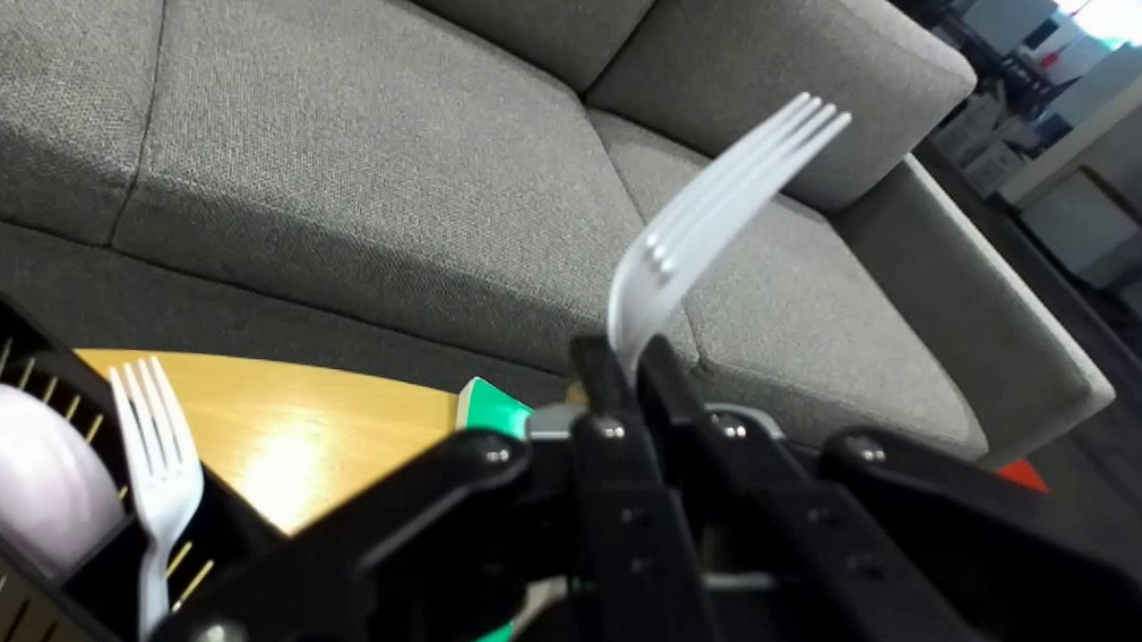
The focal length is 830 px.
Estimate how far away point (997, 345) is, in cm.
133.8
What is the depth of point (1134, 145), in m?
4.91
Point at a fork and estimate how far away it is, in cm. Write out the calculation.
Location: (165, 470)
Endpoints: (134, 507), (200, 500)
Size in pixels = √((200 - 134)² + (507 - 500)²) = 66 px
Actual size ≈ 2.0 cm
Depth = focal length × actual size / size in pixels = 830 × 2.0 / 66 = 25.2 cm
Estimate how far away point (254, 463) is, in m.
0.41
